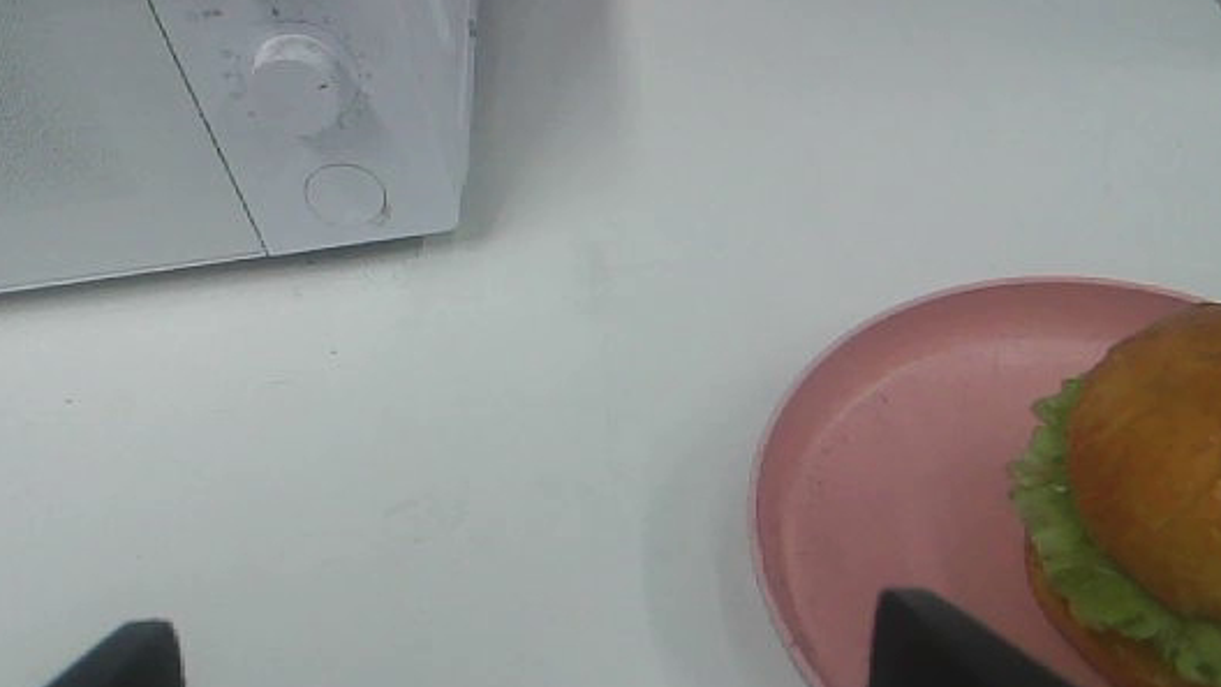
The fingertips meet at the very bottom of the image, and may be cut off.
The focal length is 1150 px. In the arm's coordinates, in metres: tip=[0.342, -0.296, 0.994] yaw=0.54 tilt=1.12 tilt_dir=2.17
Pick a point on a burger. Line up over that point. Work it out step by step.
Burger: pixel (1157, 516)
Spot straight below the gripper: below the picture
Gap right in the picture ~ 0.152 m
Gap up in the picture ~ 0.118 m
Picture right, in the arm's axes = (cos(yaw), sin(yaw)) = (cos(0.54), sin(0.54)) = (0.858, 0.514)
Picture up, in the arm's axes = (-sin(yaw), cos(yaw)) = (-0.514, 0.858)
Move = gap right * picture right + gap up * picture up = 0.152 * (0.858, 0.514) + 0.118 * (-0.514, 0.858) = (0.070, 0.179) m
Goal = tip + move = (0.342, -0.296) + (0.070, 0.179) = (0.412, -0.117) m
Length of the move = sqrt(0.070**2 + 0.179**2) = 0.192 m
Lined up before moving (within 0.02 m)? 0.192 >= 0.02, so no
